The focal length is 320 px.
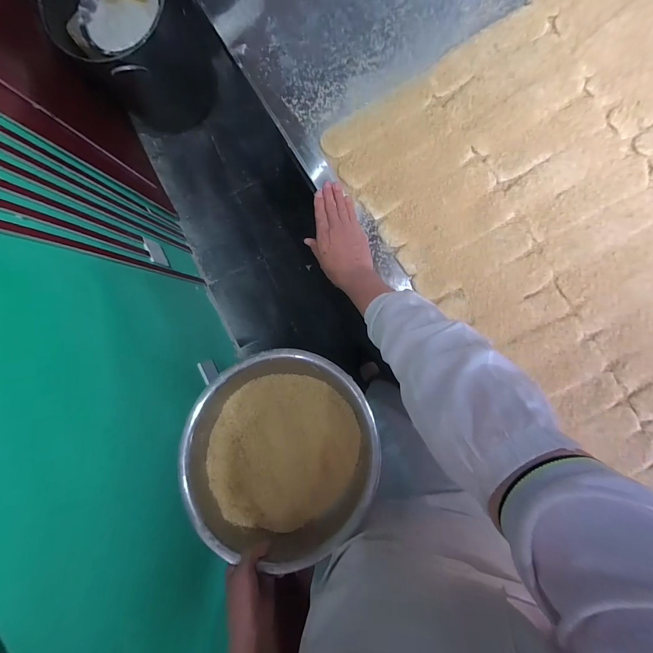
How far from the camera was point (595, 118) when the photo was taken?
526mm

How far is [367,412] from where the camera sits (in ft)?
1.755

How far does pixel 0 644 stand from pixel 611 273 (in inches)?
36.57

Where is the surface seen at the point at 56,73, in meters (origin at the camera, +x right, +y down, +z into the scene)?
(-0.954, -0.893, 1.145)

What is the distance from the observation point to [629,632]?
156mm

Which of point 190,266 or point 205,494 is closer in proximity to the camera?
point 205,494

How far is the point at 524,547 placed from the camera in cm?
20.5

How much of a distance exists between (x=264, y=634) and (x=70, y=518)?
329mm

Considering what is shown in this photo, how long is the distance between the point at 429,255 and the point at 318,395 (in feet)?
1.062

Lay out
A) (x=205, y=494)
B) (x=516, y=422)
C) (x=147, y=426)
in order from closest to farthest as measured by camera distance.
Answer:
(x=516, y=422), (x=205, y=494), (x=147, y=426)

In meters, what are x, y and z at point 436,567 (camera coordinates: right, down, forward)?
(0.107, 0.236, 0.317)

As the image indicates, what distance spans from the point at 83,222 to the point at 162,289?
254 mm

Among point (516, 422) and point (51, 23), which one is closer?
point (516, 422)

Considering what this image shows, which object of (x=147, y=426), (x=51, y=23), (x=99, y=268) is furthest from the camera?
(x=51, y=23)

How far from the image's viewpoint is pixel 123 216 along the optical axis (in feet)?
3.219

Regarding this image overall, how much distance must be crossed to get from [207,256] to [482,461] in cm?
139.1

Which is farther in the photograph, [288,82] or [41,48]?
[41,48]

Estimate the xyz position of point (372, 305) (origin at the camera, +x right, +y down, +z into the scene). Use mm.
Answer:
(64, -29, 455)

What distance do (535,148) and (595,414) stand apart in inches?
17.54

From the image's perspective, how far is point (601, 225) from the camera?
1.739 feet

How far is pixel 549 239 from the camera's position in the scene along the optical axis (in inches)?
21.03

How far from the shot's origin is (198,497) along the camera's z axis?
538 millimetres

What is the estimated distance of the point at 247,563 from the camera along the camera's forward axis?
1.519 feet
